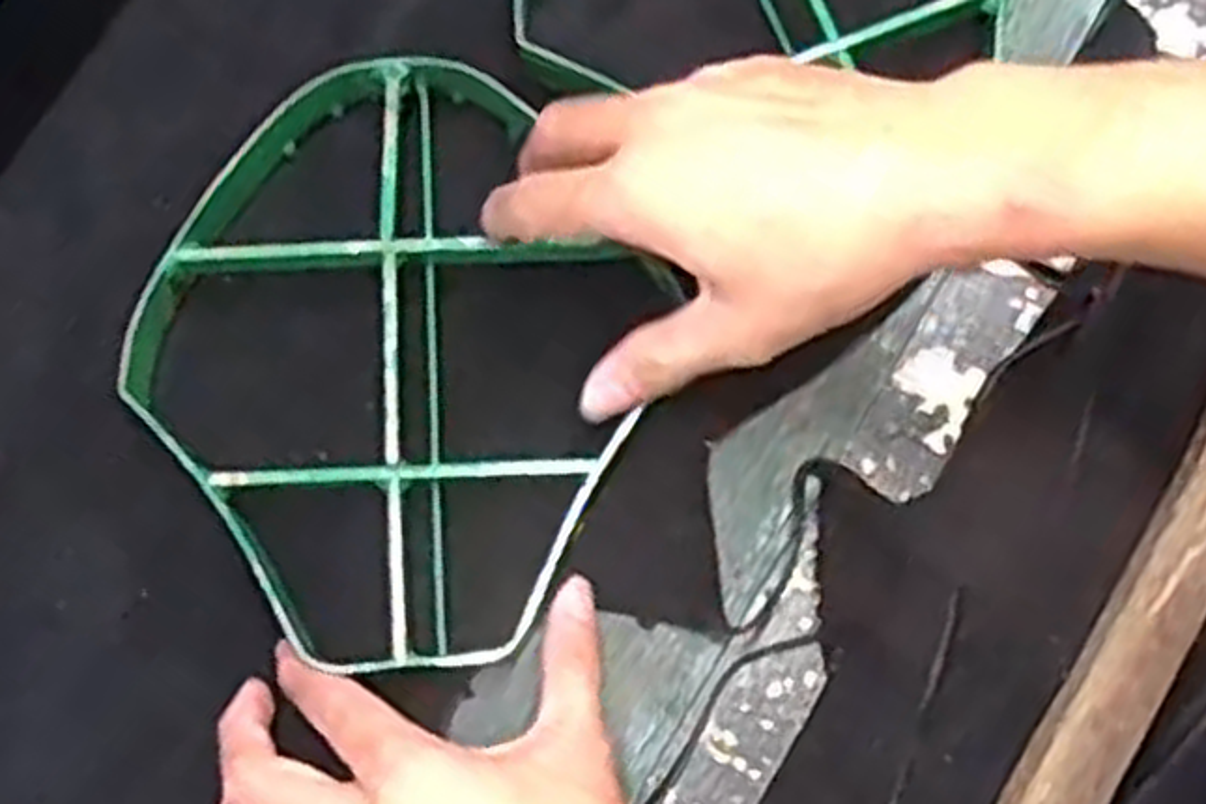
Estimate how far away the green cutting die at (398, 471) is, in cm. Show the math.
Edge pixels: (526, 100), (267, 600)
Real size ≈ 21.1 cm
Size in pixels = √((526 - 267)² + (600 - 100)²) = 563 px
Focal length ≈ 1310 px
Depth = focal length × real size / size in pixels = 1310 × 21.1 / 563 = 49.1 cm
